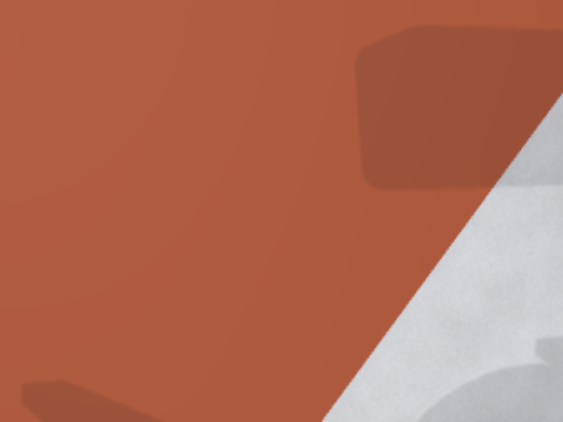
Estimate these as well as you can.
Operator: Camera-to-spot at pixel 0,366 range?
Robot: 149 mm
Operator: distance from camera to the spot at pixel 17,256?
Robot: 145 mm
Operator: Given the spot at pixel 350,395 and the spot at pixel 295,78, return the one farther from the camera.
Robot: the spot at pixel 350,395
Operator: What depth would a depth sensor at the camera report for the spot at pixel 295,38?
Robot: 159 mm
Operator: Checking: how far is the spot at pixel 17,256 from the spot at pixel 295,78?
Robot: 72 mm
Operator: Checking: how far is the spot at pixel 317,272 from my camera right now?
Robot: 175 mm
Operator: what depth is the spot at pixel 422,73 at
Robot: 173 mm
